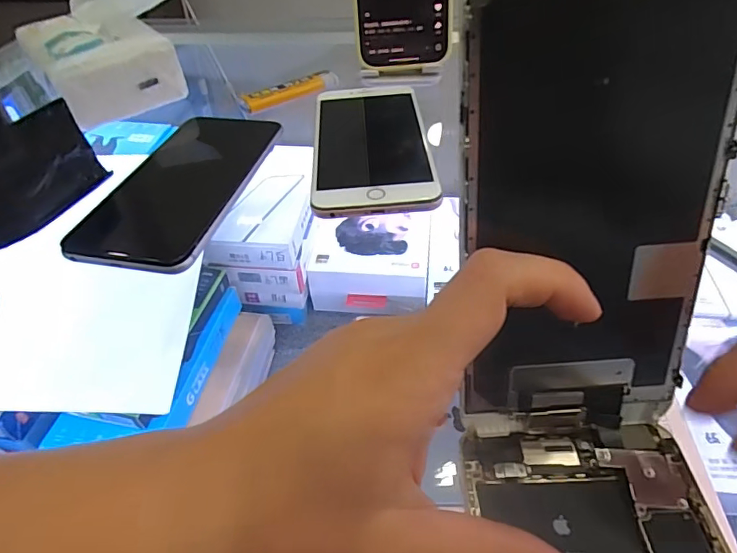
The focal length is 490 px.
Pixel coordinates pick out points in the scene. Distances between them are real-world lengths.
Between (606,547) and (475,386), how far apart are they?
6.1 centimetres

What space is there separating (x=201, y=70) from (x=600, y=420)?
691 millimetres

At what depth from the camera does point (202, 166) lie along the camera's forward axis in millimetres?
452

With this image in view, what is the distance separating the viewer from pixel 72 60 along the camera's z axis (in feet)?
1.13

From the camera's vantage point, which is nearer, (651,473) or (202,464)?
(202,464)

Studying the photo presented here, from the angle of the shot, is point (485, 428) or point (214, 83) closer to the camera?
point (485, 428)

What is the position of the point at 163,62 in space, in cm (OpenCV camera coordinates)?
(-16.0, -16.7, 38.1)

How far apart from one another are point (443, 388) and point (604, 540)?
0.08 meters

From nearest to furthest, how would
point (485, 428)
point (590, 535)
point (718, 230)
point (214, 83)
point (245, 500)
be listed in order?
1. point (245, 500)
2. point (590, 535)
3. point (485, 428)
4. point (718, 230)
5. point (214, 83)

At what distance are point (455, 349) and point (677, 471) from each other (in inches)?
4.05

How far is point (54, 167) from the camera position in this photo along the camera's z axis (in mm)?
288

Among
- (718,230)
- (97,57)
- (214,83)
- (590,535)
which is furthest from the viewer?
(214,83)

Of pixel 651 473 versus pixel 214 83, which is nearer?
pixel 651 473

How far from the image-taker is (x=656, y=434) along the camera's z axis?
175mm

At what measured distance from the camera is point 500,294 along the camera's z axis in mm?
129

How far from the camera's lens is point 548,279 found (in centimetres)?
13.3

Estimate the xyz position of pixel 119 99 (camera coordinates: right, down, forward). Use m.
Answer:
(-0.191, -0.135, 0.372)

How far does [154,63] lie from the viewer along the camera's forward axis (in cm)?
37.9

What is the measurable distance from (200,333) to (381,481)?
1.243ft

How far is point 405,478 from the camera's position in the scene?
0.13m

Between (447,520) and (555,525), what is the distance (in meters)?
0.04

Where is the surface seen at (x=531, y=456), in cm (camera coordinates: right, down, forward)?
(5.9, 6.5, 17.6)

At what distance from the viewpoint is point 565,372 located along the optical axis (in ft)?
0.55
